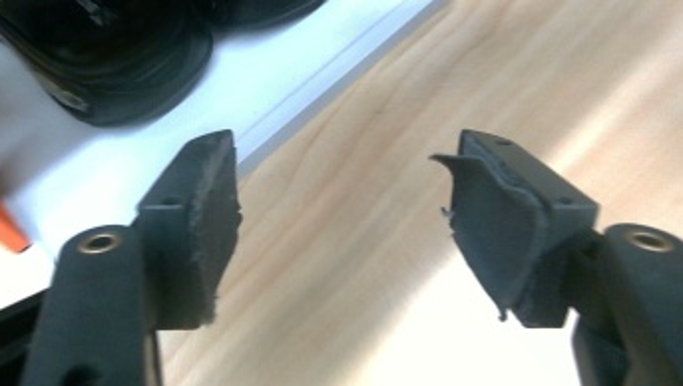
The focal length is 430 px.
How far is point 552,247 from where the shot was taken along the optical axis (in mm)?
80

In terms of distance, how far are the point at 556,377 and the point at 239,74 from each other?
0.179 meters

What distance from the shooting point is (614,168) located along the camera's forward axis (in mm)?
194

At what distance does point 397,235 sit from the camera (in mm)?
182

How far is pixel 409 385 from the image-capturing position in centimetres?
16.3

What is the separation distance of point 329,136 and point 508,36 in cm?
10.5

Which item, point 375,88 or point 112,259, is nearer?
point 112,259

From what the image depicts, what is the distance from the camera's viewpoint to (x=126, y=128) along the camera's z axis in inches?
7.35

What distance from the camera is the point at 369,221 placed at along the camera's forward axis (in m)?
0.183

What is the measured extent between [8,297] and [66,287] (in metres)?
0.146

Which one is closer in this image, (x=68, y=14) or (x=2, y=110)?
(x=68, y=14)

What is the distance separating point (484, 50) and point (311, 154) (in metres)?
0.101

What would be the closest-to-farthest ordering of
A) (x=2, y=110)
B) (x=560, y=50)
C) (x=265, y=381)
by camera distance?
(x=265, y=381)
(x=2, y=110)
(x=560, y=50)

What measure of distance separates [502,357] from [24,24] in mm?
223

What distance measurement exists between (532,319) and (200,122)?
0.502ft

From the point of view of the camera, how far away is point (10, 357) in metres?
0.063

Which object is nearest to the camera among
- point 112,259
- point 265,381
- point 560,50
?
point 112,259

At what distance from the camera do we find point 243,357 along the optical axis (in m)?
0.164

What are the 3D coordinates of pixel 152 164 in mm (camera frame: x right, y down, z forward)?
(-82, -12, 181)

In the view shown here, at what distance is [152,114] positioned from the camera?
0.189 metres

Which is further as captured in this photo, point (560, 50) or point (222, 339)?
point (560, 50)

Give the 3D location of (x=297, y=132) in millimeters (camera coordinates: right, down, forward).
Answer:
(-20, -28, 196)

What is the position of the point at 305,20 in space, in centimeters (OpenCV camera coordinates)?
(-1.8, -8.4, 20.7)
